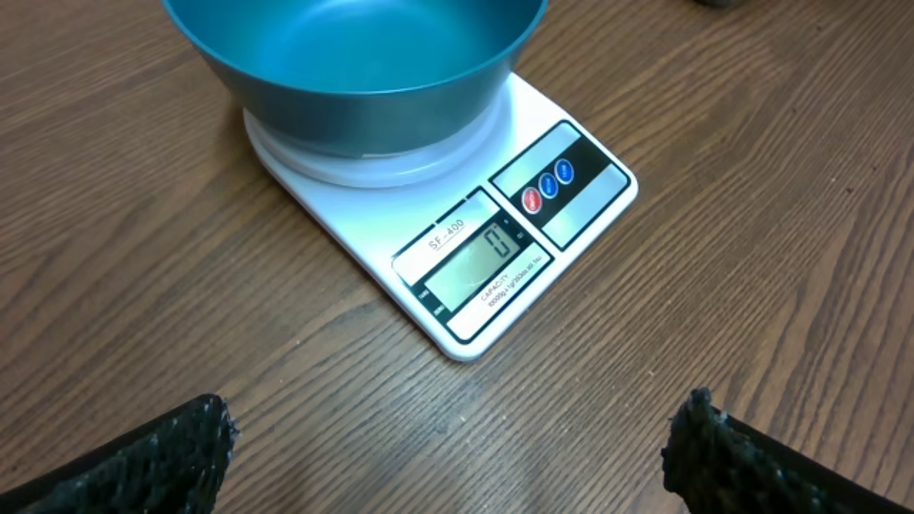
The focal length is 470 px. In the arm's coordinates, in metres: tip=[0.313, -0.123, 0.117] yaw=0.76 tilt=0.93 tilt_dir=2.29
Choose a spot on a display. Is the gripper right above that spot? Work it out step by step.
Display: pixel (487, 252)
Spot straight below the gripper: (437, 462)
Offset right in the picture ≈ 0.021 m
Offset up in the picture ≈ 0.097 m
Picture right, in the arm's axes = (cos(yaw), sin(yaw)) = (cos(0.76), sin(0.76)) = (0.725, 0.689)
Picture up, in the arm's axes = (-sin(yaw), cos(yaw)) = (-0.689, 0.725)
Move = offset right × picture right + offset up × picture up = 0.021 × (0.725, 0.689) + 0.097 × (-0.689, 0.725) = (-0.052, 0.085) m
Goal = tip + move = (0.313, -0.123) + (-0.052, 0.085) = (0.261, -0.038) m
Length of the move = √((-0.052)² + 0.085²) = 0.100 m
Lined up (within 0.02 m)? 0.100 ≥ 0.02, so no
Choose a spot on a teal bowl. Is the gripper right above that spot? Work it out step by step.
Teal bowl: pixel (366, 76)
Spot straight below the gripper: (437, 462)
Offset right in the picture ≈ -0.046 m
Offset up in the picture ≈ 0.188 m
Picture right, in the arm's axes = (cos(yaw), sin(yaw)) = (cos(0.76), sin(0.76)) = (0.725, 0.689)
Picture up, in the arm's axes = (-sin(yaw), cos(yaw)) = (-0.689, 0.725)
Move = offset right × picture right + offset up × picture up = -0.046 × (0.725, 0.689) + 0.188 × (-0.689, 0.725) = (-0.163, 0.105) m
Goal = tip + move = (0.313, -0.123) + (-0.163, 0.105) = (0.150, -0.018) m
Length of the move = √((-0.163)² + 0.105²) = 0.194 m
Lined up (within 0.02 m)? 0.194 ≥ 0.02, so no
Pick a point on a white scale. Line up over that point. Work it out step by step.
White scale: pixel (467, 216)
Spot straight below the gripper: (437, 462)
Offset right in the picture ≈ 0.011 m
Offset up in the picture ≈ 0.116 m
Picture right, in the arm's axes = (cos(yaw), sin(yaw)) = (cos(0.76), sin(0.76)) = (0.725, 0.689)
Picture up, in the arm's axes = (-sin(yaw), cos(yaw)) = (-0.689, 0.725)
Move = offset right × picture right + offset up × picture up = 0.011 × (0.725, 0.689) + 0.116 × (-0.689, 0.725) = (-0.072, 0.092) m
Goal = tip + move = (0.313, -0.123) + (-0.072, 0.092) = (0.241, -0.031) m
Length of the move = √((-0.072)² + 0.092²) = 0.117 m
Lined up to begin with (within 0.02 m)? 0.117 ≥ 0.02, so no
